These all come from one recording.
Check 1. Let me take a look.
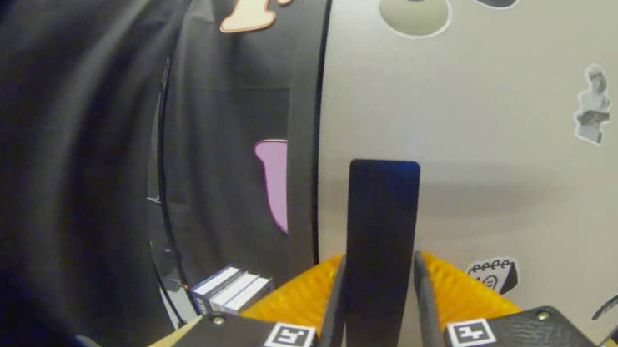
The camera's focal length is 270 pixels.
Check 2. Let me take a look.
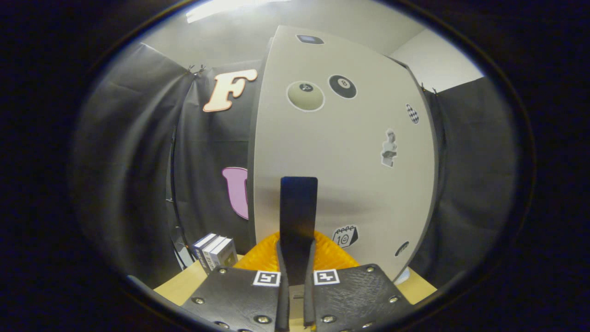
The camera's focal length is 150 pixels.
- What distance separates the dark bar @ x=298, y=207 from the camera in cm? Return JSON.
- {"answer_cm": 11.9}
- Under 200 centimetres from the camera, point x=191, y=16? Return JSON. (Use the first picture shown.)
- {"answer": true}
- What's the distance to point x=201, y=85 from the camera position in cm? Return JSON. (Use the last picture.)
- {"answer_cm": 60.8}
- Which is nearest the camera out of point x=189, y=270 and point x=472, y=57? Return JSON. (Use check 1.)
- {"answer": "point x=472, y=57"}
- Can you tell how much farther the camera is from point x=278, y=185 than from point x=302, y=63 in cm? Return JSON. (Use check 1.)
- {"answer_cm": 50.5}
